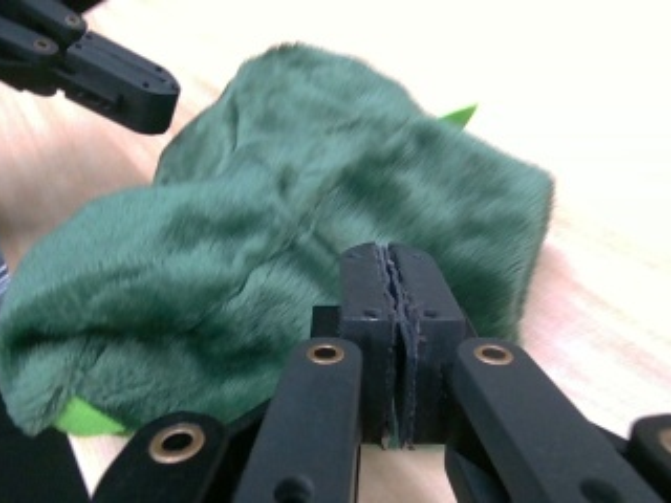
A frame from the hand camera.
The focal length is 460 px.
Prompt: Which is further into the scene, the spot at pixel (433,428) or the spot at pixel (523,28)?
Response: the spot at pixel (523,28)

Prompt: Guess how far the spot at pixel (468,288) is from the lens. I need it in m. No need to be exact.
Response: ~0.10 m

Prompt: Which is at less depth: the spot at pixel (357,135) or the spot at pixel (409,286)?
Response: the spot at pixel (409,286)

